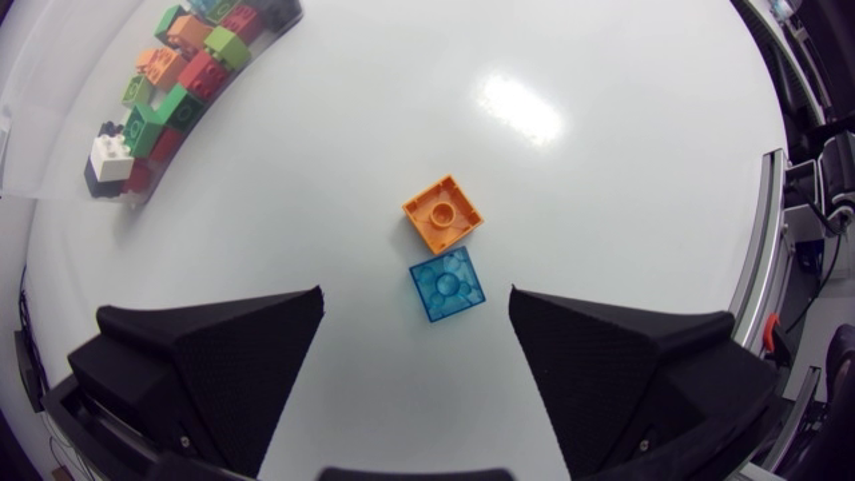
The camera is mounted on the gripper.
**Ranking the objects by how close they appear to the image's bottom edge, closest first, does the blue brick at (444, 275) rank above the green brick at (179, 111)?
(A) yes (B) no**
A

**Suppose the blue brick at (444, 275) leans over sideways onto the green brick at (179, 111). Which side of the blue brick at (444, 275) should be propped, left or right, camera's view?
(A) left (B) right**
A

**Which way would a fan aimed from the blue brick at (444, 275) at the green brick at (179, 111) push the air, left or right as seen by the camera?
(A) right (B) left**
B

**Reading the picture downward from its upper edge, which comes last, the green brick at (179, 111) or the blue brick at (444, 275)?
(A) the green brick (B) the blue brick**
B

